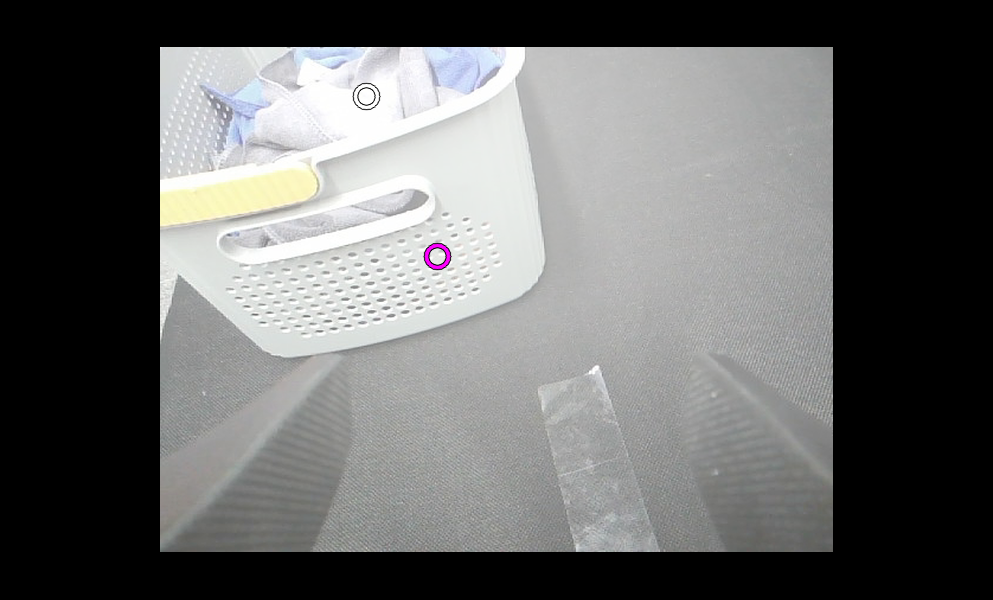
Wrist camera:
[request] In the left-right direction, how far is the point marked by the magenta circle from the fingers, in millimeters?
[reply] 47 mm left.
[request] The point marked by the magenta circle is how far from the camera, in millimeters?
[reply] 374 mm.
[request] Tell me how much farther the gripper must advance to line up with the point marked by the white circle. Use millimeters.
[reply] 358 mm.
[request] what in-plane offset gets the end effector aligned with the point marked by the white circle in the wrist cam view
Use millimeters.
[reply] 109 mm left, 17 mm up.
